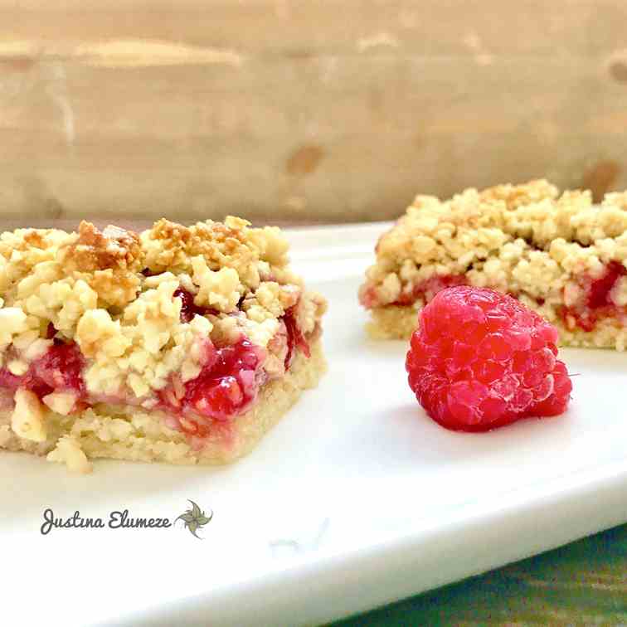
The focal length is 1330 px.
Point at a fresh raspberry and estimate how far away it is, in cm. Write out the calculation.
Pixel: (485, 361)
Endpoints: (412, 336), (570, 392)
Size in pixels = √((570 - 412)² + (392 - 336)²) = 168 px
Real size ≈ 2.2 cm
Distance = focal length × real size / size in pixels = 1330 × 2.2 / 168 = 17.4 cm
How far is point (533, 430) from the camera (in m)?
0.172
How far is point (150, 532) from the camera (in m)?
0.153
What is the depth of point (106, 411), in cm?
17.2
